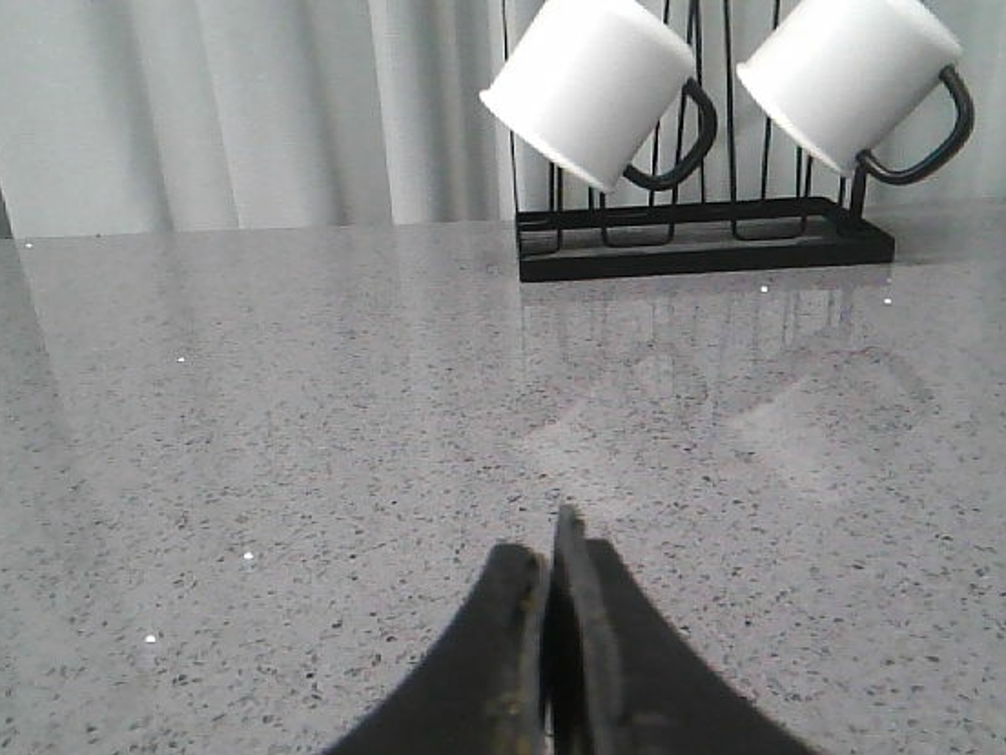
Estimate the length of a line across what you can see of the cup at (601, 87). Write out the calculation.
Real size ≈ 12.4 cm
Endpoints: (525, 33), (702, 158)
Apparent size = sqrt((702 - 525)^2 + (158 - 33)^2) = 217 px
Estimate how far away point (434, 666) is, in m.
0.081
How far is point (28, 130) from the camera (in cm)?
66.4
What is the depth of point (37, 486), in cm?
33.2
